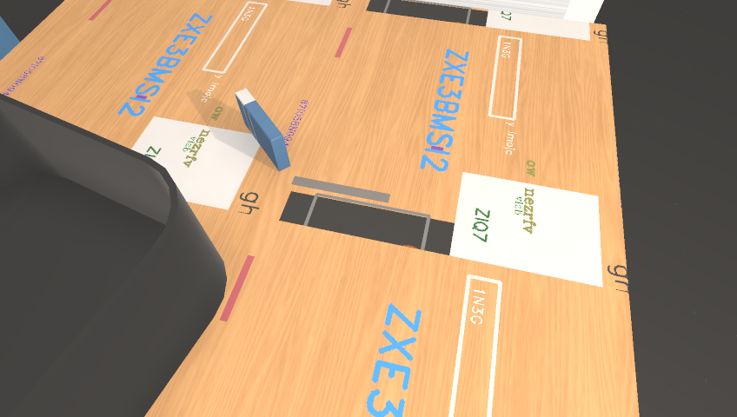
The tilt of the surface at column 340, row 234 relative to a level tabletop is 0 degrees.
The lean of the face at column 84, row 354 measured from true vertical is 0 degrees.
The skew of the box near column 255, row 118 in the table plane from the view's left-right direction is 56 degrees.
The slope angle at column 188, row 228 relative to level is 90 degrees.
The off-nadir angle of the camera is 33 degrees.
